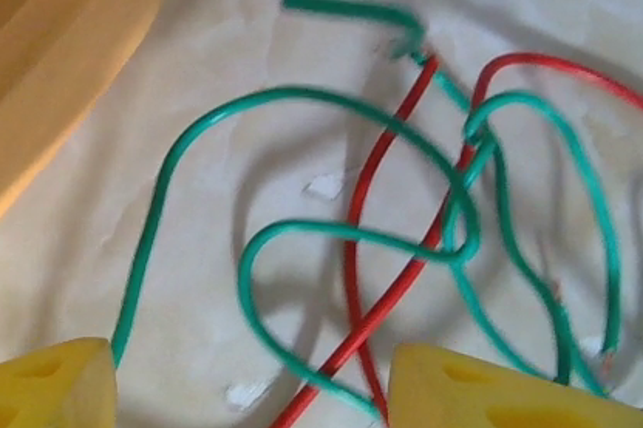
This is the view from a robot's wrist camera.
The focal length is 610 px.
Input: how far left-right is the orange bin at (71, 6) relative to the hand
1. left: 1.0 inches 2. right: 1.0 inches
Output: 1.
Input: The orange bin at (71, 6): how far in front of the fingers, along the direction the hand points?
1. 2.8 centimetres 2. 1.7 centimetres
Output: 2.
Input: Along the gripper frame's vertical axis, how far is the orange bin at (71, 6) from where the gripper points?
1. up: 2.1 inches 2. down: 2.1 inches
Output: 1.
